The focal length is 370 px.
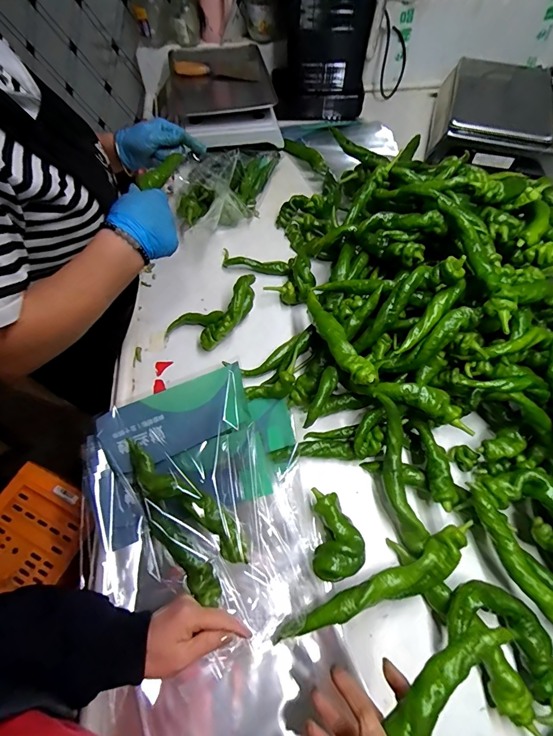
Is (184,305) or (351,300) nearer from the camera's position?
(351,300)

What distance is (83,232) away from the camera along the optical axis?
18.17 inches

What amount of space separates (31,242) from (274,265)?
42.2 centimetres

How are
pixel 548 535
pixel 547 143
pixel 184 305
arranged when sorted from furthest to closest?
1. pixel 547 143
2. pixel 184 305
3. pixel 548 535

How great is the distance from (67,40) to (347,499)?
4.619 ft

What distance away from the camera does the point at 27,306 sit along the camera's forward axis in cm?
38.4

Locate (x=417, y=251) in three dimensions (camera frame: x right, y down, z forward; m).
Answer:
(0.221, -0.182, 0.576)

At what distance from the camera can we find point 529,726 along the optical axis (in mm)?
400

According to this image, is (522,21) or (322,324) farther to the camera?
(522,21)

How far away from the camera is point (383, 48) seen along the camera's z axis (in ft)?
3.237

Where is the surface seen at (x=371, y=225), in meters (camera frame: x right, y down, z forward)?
(0.159, -0.238, 0.613)

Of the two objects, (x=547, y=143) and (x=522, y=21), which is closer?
(x=547, y=143)

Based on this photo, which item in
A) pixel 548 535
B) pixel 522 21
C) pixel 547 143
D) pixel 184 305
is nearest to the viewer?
pixel 548 535

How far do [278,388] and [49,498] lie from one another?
1.808 ft

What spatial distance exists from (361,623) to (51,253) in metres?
0.613

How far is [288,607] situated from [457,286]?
493 millimetres

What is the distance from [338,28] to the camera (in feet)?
3.794

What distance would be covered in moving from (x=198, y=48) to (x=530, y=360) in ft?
3.619

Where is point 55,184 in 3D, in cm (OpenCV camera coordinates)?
(-23.7, -19.7, 39.6)

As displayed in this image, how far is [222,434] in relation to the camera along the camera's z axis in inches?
20.83

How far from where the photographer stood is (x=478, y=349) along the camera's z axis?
1.641 feet

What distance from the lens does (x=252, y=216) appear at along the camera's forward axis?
2.707 feet

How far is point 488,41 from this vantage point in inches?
40.62
